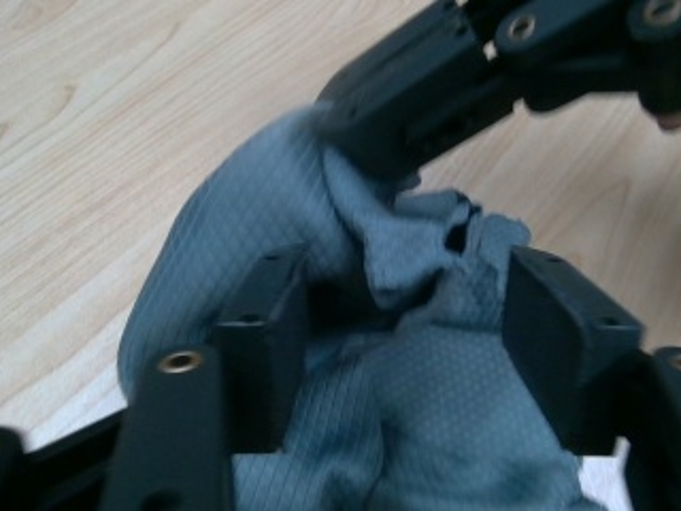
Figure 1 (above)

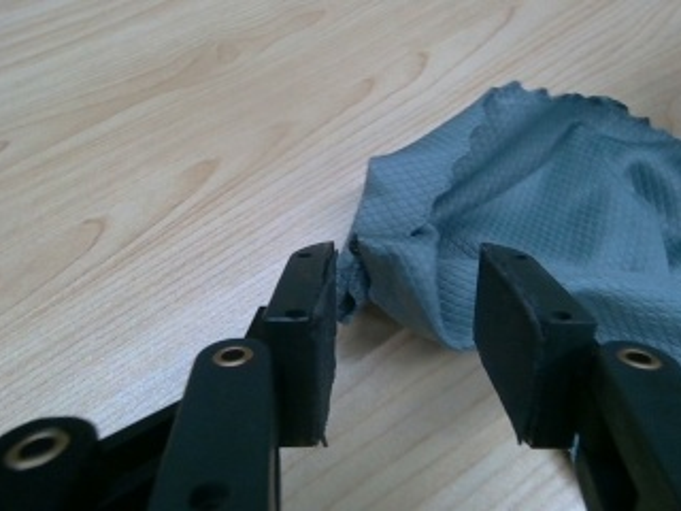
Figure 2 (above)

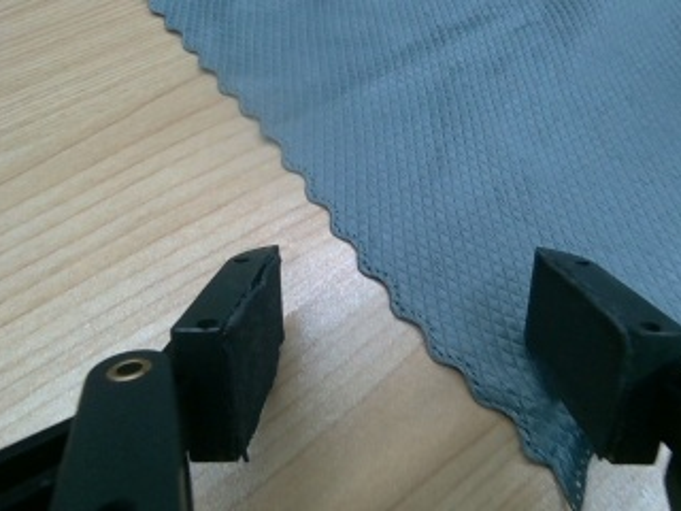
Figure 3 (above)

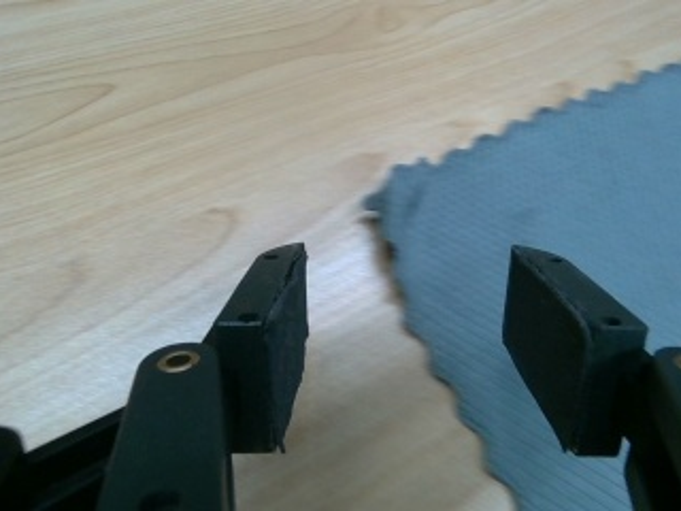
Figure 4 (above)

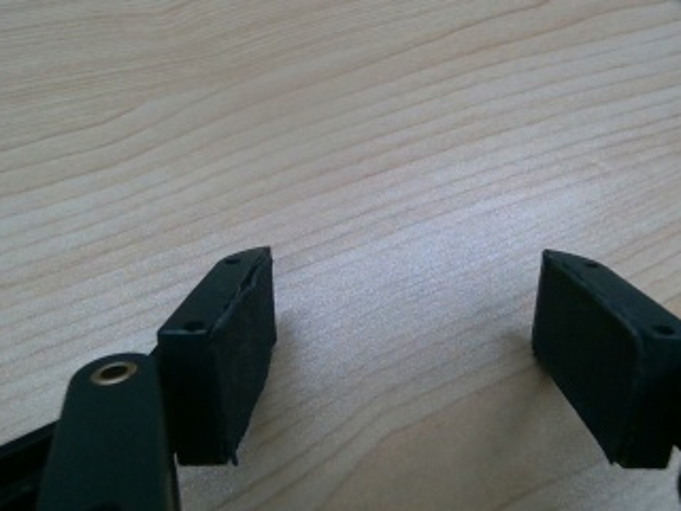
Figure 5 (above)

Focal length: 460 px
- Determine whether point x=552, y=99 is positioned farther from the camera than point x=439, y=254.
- yes
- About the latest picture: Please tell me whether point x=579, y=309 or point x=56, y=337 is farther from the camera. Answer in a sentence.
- It would be point x=56, y=337.
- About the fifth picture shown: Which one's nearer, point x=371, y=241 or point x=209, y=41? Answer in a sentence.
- Point x=371, y=241 is nearer the lens.
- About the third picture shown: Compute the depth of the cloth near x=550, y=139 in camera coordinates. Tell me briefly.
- Close to 135 millimetres.
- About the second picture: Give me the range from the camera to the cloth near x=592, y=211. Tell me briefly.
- Somewhere near 165 millimetres.
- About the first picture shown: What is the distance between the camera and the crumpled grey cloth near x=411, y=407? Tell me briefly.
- 100 millimetres.
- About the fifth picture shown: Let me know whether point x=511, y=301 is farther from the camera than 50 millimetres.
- yes
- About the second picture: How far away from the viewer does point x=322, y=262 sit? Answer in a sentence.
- That's 93 millimetres.
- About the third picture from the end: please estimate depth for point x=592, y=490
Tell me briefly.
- Maybe 88 millimetres.
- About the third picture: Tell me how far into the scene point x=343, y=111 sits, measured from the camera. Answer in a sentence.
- I'd estimate 143 millimetres.
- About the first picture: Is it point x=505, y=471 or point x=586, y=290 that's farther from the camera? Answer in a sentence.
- That's point x=505, y=471.
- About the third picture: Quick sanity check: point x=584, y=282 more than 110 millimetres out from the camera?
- no
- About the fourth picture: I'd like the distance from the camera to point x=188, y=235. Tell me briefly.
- 132 millimetres from the camera.
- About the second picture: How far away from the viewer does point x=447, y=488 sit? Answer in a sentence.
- It's about 136 millimetres away.
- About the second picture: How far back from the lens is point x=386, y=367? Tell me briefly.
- 154 millimetres from the camera.
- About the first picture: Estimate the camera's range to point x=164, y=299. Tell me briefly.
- Roughly 91 millimetres.
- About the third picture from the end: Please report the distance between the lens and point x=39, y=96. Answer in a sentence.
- The depth is 151 millimetres.
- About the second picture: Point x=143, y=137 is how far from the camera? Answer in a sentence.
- The depth is 205 millimetres.
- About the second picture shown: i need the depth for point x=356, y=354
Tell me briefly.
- 156 millimetres from the camera.
